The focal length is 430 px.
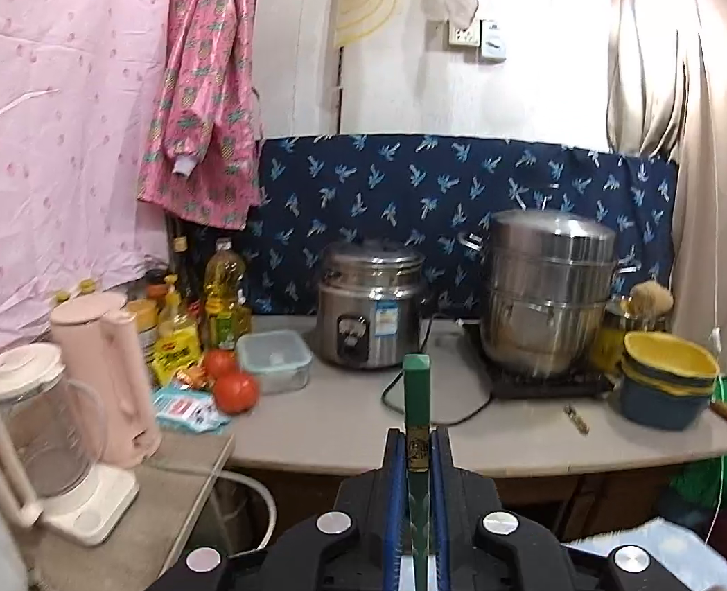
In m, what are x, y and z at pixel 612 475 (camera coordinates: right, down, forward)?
(0.535, 0.389, 0.751)

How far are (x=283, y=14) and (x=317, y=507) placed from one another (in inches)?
51.36

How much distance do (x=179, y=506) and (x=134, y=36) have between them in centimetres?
100.1

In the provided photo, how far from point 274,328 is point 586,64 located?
121.3 centimetres

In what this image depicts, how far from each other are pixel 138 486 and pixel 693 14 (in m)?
1.596

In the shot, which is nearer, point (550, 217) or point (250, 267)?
point (550, 217)

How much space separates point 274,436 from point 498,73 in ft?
3.601

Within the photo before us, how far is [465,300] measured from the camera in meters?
1.203

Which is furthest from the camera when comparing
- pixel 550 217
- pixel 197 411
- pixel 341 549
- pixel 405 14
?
pixel 405 14

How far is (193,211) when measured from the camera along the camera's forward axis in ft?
3.419

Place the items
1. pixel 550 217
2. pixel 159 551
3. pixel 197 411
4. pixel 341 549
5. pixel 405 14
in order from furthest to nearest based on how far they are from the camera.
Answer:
pixel 405 14 > pixel 550 217 > pixel 197 411 > pixel 159 551 > pixel 341 549

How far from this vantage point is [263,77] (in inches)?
43.98

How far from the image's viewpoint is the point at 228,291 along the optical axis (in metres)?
0.950

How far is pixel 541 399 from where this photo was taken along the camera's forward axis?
2.675 ft

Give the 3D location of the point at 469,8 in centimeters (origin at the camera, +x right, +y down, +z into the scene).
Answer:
(22.2, -68.3, 81.7)

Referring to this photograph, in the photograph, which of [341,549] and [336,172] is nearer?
[341,549]

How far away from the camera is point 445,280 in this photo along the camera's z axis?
3.859 ft

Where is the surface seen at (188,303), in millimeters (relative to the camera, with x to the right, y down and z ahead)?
(-418, 14, 960)

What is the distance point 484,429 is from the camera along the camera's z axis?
2.377ft

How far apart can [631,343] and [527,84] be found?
787 millimetres

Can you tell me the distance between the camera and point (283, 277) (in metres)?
1.220

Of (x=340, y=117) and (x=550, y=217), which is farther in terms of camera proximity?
(x=340, y=117)

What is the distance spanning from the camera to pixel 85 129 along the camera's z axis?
0.720m
